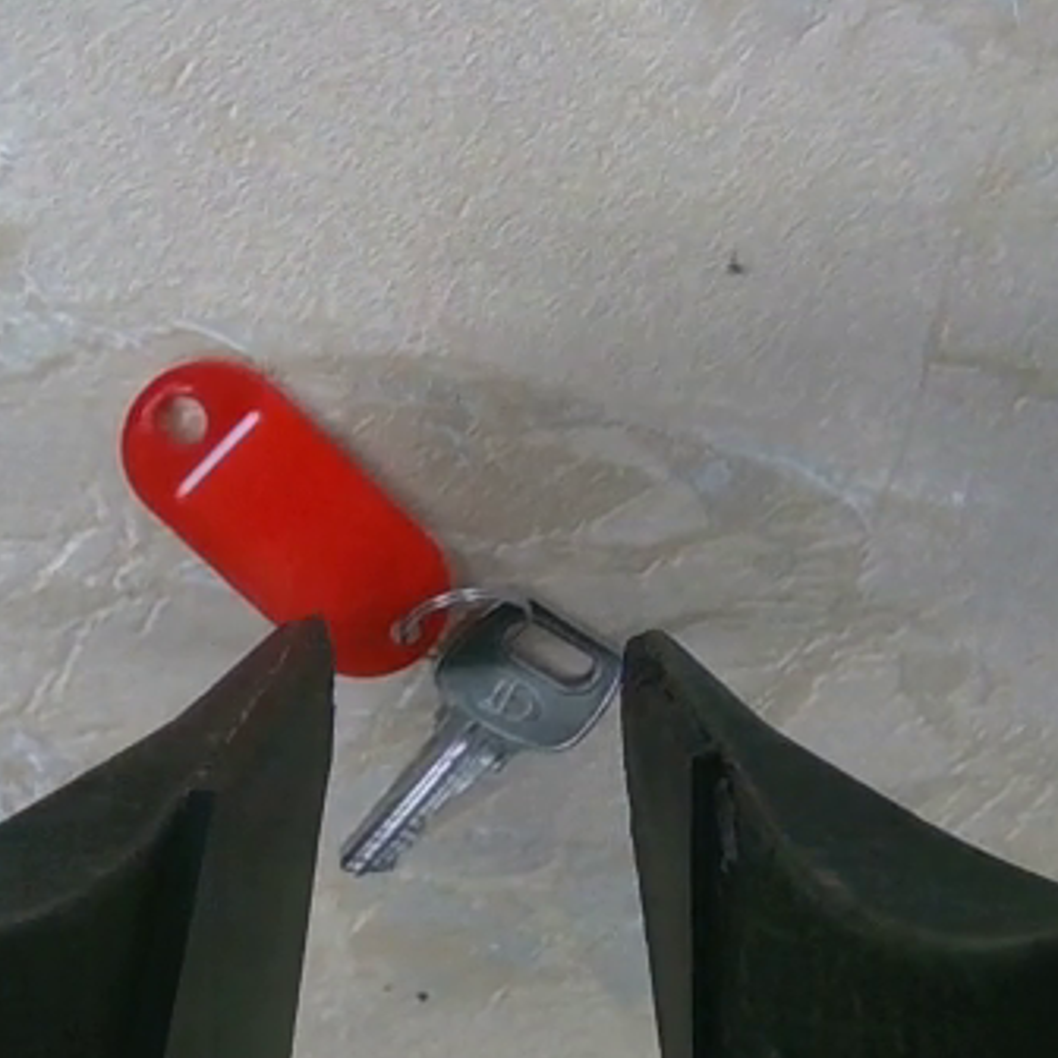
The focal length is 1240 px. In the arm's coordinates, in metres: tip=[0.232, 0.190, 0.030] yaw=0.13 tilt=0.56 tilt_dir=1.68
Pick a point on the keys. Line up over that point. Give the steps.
Keys: at (480, 694)
Going straight down, the gripper lands at: (473, 615)
Offset right in the picture ≈ 0.002 m
Offset up in the picture ≈ -0.011 m
Picture right, in the arm's axes = (cos(yaw), sin(yaw)) = (cos(0.13), sin(0.13)) = (0.992, 0.130)
Picture up, in the arm's axes = (-sin(yaw), cos(yaw)) = (-0.130, 0.992)
Move = offset right × picture right + offset up × picture up = 0.002 × (0.992, 0.130) + (-0.011) × (-0.130, 0.992) = (0.003, -0.011) m
Goal = tip + move = (0.232, 0.190) + (0.003, -0.011) = (0.235, 0.179) m
Distance to move = √(0.003² + (-0.011)²) = 0.011 m
Already lined up (within 0.02 m)? 0.011 < 0.02, so yes
